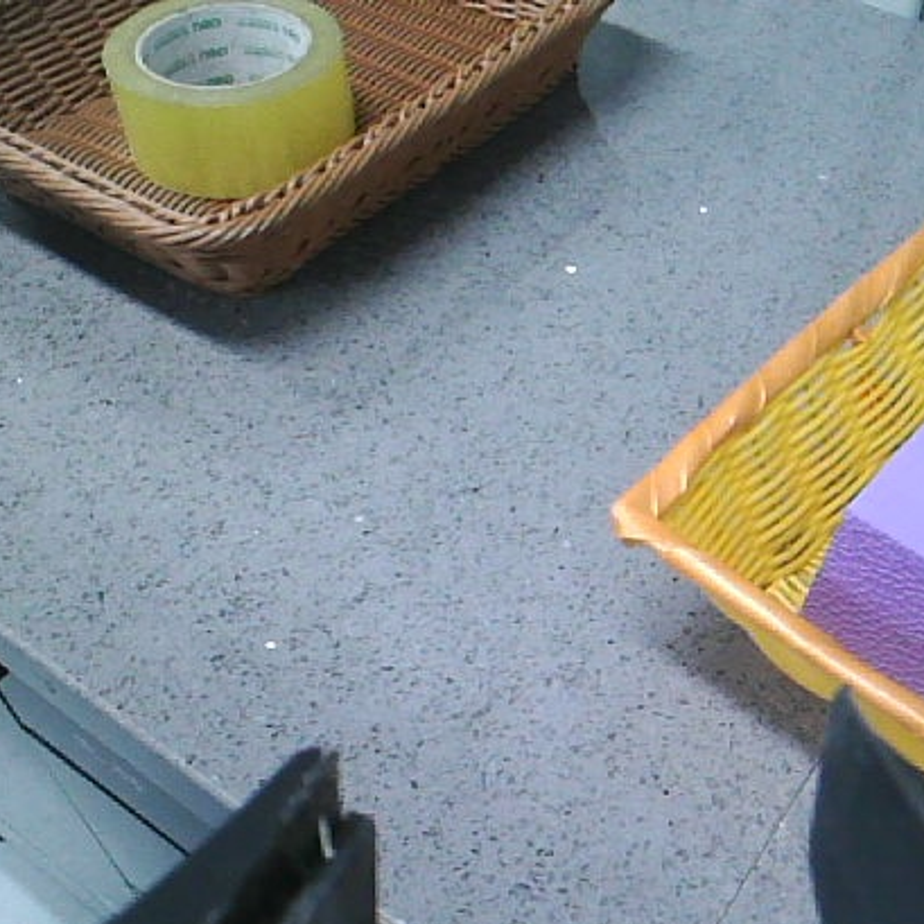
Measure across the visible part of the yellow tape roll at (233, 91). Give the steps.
Actual span ~ 10.4 cm
Edge pixels: (121, 112), (346, 74)
Span in the image = sqrt((346 - 121)**2 + (112 - 74)**2) = 228 px
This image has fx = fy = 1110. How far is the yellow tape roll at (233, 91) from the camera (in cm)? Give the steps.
Depth = focal length * actual span / span in the image = 1110 * 10.4 / 228 = 50.6 cm
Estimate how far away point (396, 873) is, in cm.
33.7
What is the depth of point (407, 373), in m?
0.48
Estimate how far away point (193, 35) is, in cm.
55.2
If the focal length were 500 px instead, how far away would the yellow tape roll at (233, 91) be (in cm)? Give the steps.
Depth = focal length * actual span / span in the image = 500 * 10.4 / 228 = 22.8 cm
